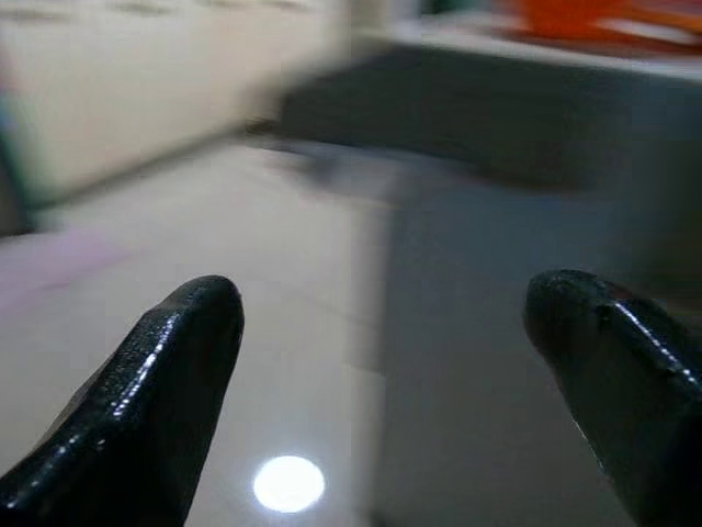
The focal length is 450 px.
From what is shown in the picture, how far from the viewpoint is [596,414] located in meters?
0.081

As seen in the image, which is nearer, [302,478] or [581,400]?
[581,400]

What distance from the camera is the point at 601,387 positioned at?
0.258 feet

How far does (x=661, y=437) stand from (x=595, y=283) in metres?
0.029

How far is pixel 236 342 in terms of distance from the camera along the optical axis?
0.334 ft

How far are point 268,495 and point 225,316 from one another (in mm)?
844

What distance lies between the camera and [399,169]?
396 millimetres

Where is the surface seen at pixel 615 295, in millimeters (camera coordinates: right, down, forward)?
(47, 6, 79)

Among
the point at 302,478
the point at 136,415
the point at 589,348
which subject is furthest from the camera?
the point at 302,478

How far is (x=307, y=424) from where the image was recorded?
0.913m

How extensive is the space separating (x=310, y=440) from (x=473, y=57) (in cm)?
77.6

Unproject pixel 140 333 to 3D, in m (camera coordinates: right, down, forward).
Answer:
(-0.033, 0.012, 0.072)

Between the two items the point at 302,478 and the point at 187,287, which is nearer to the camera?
the point at 187,287

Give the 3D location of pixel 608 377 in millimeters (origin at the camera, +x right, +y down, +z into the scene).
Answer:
(44, 20, 77)

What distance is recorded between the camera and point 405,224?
16.82 inches

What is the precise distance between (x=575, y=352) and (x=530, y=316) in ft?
0.055

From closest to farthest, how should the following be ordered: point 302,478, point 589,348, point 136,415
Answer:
point 136,415 → point 589,348 → point 302,478

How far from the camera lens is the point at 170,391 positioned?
0.067 meters

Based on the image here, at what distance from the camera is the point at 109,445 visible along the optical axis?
5.6 centimetres

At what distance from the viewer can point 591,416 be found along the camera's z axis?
82mm

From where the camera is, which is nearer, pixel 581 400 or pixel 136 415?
pixel 136 415
